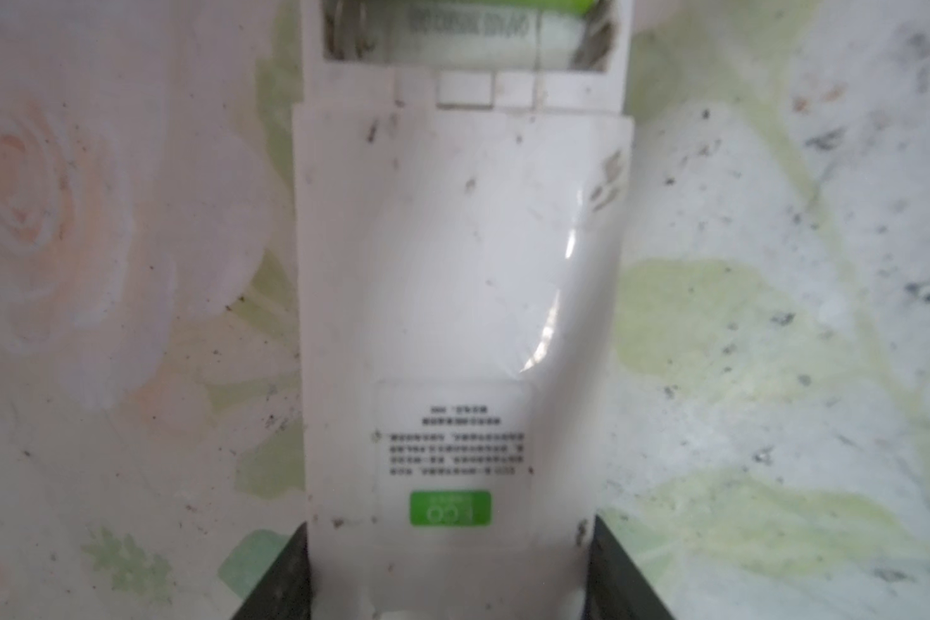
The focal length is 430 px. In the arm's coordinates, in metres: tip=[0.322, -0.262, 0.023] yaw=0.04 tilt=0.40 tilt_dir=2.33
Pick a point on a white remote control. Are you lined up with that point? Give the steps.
White remote control: at (462, 299)
Going straight down, the gripper lands at: (446, 549)
Error right in the image ≈ 0.006 m
Error up in the image ≈ 0.055 m
Image right, in the arm's axes = (cos(yaw), sin(yaw)) = (cos(0.04), sin(0.04)) = (0.999, 0.040)
Image up, in the arm's axes = (-sin(yaw), cos(yaw)) = (-0.040, 0.999)
Move = error right × image right + error up × image up = 0.006 × (0.999, 0.040) + 0.055 × (-0.040, 0.999) = (0.004, 0.055) m
New position = tip + move = (0.322, -0.262) + (0.004, 0.055) = (0.326, -0.207) m
Length of the move = √(0.004² + 0.055²) = 0.055 m
Lined up (within 0.02 m)? 0.055 ≥ 0.02, so no
